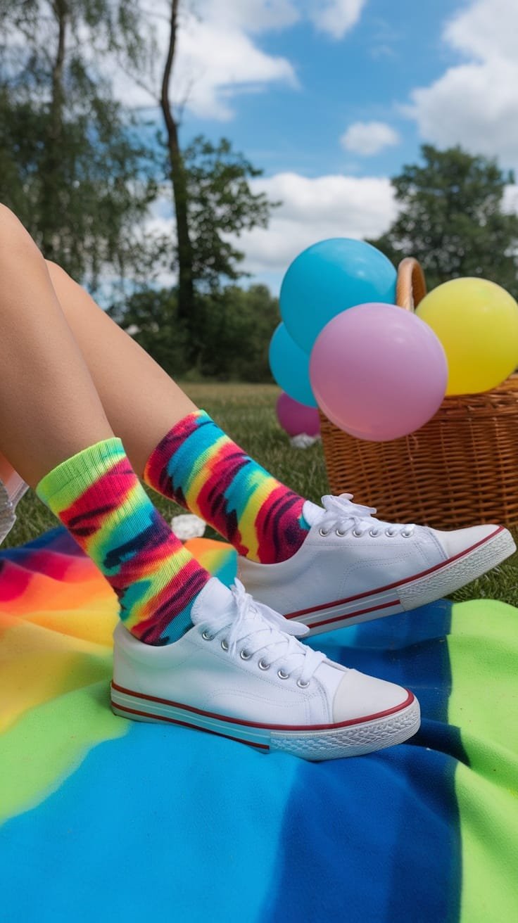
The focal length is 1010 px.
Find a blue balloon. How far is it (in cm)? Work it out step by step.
Location: (331, 285)
Edges: (281, 316), (381, 254)
Span in pixels = √((381 − 281)² + (316 − 254)²) = 118 px
True span ≈ 17.6 cm
Depth = focal length × true span / span in pixels = 1010 × 17.6 / 118 = 150.6 cm
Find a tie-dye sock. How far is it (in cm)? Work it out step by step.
Location: (127, 540)
Edges: (73, 455), (184, 632)
Span in pixels = √((184 − 73)² + (632 − 455)²) = 209 px
True span ≈ 17.9 cm
Depth = focal length × true span / span in pixels = 1010 × 17.9 / 209 = 86.5 cm
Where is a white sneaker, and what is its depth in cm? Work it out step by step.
Location: (259, 683)
Edges: (115, 650), (417, 724)
Span in pixels = √((417 − 115)² + (724 − 650)²) = 311 px
True span ≈ 26.5 cm
Depth = focal length × true span / span in pixels = 1010 × 26.5 / 311 = 86.1 cm
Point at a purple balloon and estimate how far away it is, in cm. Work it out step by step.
Location: (378, 371)
Edges: (324, 327), (429, 417)
Span in pixels = √((429 − 324)² + (417 − 327)²) = 138 px
True span ≈ 17.5 cm
Depth = focal length × true span / span in pixels = 1010 × 17.5 / 138 = 128.1 cm
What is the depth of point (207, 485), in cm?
102.9
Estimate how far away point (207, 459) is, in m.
1.03
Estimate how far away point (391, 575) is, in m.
1.04
